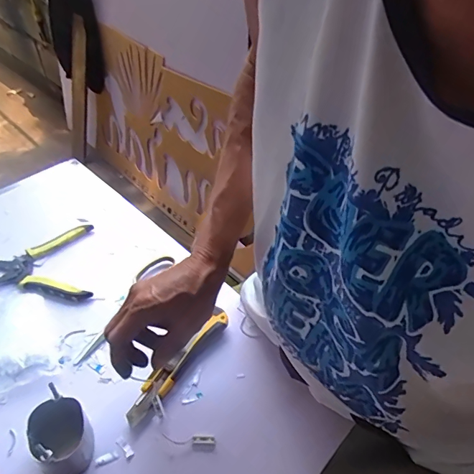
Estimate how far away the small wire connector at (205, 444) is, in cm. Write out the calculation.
Edges: (191, 443), (216, 443)
Actual size parallel to the image plane: about 2.6 cm
Size in the image = 216 - 191 = 25 px
Focal length: about 410 px
Distance = focal length * actual size / size in the image = 410 * 2.6 / 25 = 42.6 cm
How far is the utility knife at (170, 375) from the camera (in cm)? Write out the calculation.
Edges: (223, 310), (127, 420)
Actual size parallel to the image plane: about 17.5 cm
Size in the image = sqrt((223 - 127)^2 + (420 - 310)^2) = 146 px
Distance = focal length * actual size / size in the image = 410 * 17.5 / 146 = 49.1 cm
